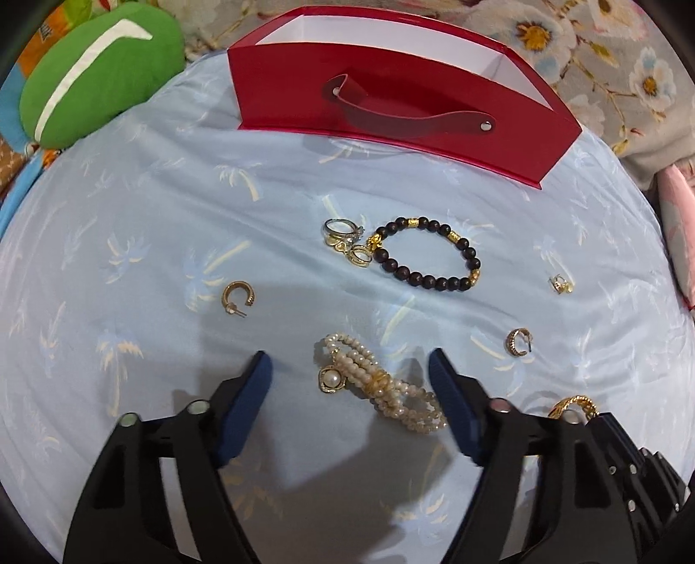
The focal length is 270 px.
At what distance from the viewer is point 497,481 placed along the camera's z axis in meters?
0.042

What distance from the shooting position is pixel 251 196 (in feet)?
0.559

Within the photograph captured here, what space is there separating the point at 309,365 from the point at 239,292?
5.4cm

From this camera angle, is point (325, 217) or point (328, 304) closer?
point (328, 304)

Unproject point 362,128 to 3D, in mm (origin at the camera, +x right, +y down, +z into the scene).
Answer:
(12, -118, 181)

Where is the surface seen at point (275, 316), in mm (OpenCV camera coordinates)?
(-37, 18, 133)

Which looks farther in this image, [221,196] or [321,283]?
[221,196]

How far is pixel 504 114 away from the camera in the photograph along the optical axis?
16.3cm

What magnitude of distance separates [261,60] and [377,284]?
0.197 meters

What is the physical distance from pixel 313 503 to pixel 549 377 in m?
0.155

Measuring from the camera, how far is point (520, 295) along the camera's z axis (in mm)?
155

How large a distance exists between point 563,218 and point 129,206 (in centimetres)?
41.1

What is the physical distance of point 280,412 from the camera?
110 millimetres

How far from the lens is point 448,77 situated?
14.8cm

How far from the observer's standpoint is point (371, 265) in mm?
152

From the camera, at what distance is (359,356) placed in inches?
4.63

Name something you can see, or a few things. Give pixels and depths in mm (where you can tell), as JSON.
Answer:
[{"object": "small gold earring", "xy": [560, 284], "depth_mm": 164}, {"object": "pearl bracelet", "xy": [382, 383]}, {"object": "dark bead bracelet", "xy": [429, 256]}, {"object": "green cushion", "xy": [100, 73]}, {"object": "open red box", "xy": [391, 108], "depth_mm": 186}]

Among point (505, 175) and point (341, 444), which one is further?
point (505, 175)
